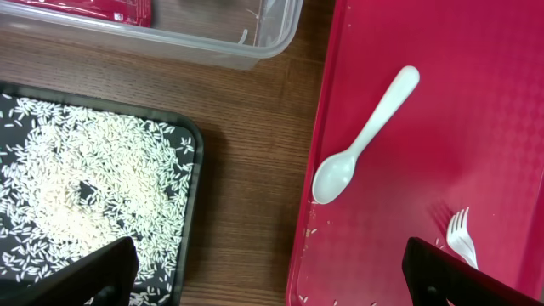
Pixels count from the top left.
Expressed in the hand's own frame, the displacement to the black tray near <14, 89> is 0.199 meters to the left, 0.024 meters up and 0.139 meters forward.
From the end effector fingertips to the red tray near <452, 157> it is 0.275 meters.
Distance from the claw tips to the spoon near <333, 177> is estimated at 0.176 meters.
